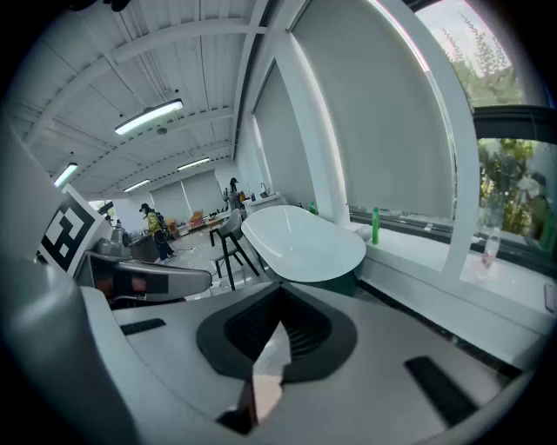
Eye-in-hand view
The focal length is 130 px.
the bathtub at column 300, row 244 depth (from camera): 1433 mm
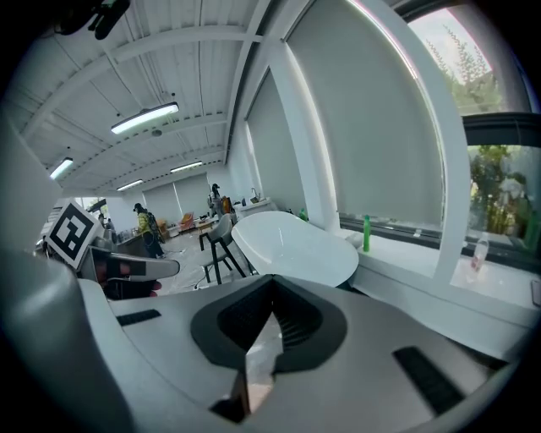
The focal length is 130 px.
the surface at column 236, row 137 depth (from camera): 2706 mm
